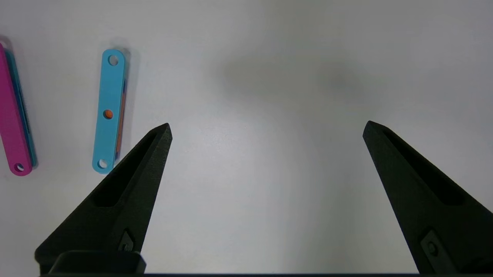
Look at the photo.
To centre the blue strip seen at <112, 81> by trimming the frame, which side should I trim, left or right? right
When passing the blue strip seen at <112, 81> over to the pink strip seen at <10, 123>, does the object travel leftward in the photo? yes
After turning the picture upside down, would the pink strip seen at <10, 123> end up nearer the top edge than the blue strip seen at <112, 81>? yes
